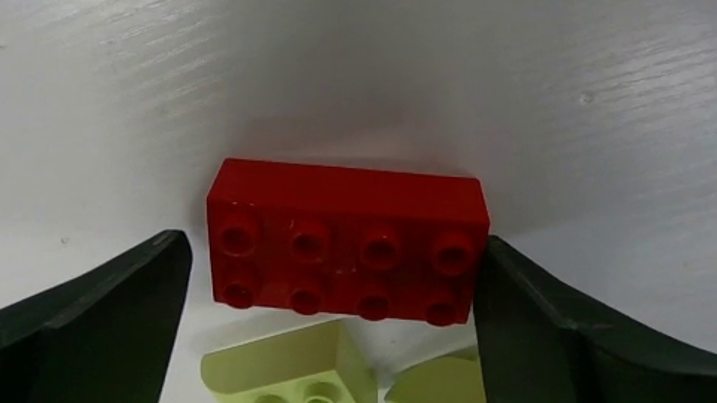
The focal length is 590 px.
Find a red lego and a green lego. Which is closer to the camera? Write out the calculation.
Red lego: pixel (375, 244), depth ≈ 13.1 cm
Green lego: pixel (299, 388), depth ≈ 16.0 cm
Comparison: 13.1 < 16.0
Answer: red lego
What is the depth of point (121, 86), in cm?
13.7
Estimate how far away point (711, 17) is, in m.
0.120
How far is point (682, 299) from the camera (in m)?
0.160
